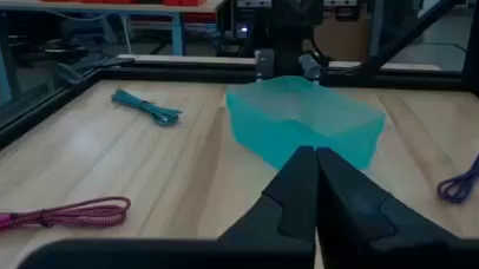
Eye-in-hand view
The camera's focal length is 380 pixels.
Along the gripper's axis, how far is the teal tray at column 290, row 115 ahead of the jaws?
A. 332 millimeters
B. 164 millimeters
A
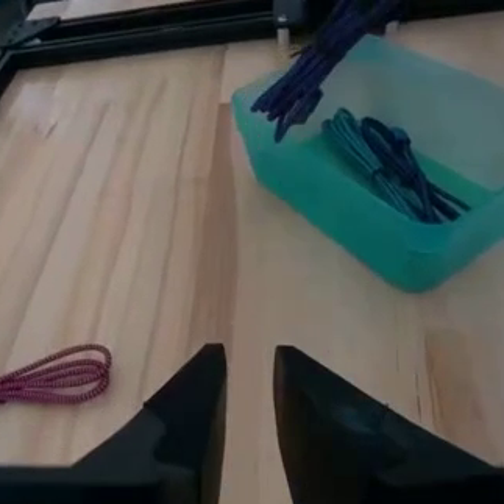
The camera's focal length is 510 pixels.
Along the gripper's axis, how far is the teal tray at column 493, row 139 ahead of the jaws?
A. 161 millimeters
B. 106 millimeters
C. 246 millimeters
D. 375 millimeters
C
